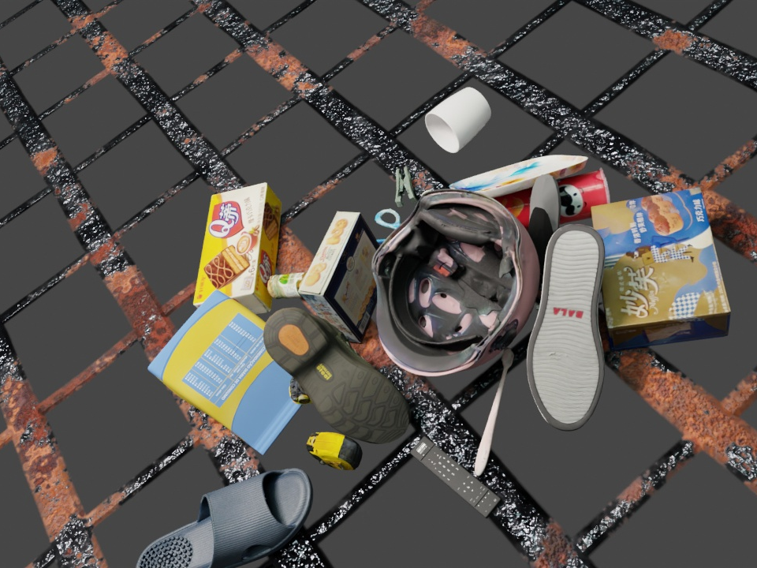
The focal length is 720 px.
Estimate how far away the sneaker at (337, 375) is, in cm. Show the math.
Edge pixels: (269, 317), (398, 439)
Physical span across the view ~ 24.5 cm
Span in pixels = sqrt((398 - 269)**2 + (439 - 317)**2) = 178 px
Distance from the camera = focal length * physical span / span in pixels = 720 * 24.5 / 178 = 99.1 cm
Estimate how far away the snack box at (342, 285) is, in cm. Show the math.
Edge pixels: (351, 212), (351, 342)
Physical span across the view ~ 19.2 cm
Span in pixels = 342 - 212 = 130 px
Distance from the camera = focal length * physical span / span in pixels = 720 * 19.2 / 130 = 106.3 cm
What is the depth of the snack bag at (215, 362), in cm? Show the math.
Edge pixels: (180, 327), (294, 415)
Physical span across the view ~ 21.2 cm
Span in pixels = sqrt((294 - 180)**2 + (415 - 327)**2) = 144 px
Distance from the camera = focal length * physical span / span in pixels = 720 * 21.2 / 144 = 106.0 cm
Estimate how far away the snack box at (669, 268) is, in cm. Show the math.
Edge pixels: (647, 195), (672, 342)
Physical span across the view ~ 20.4 cm
Span in pixels = sqrt((672 - 647)**2 + (342 - 195)**2) = 149 px
Distance from the camera = focal length * physical span / span in pixels = 720 * 20.4 / 149 = 98.6 cm
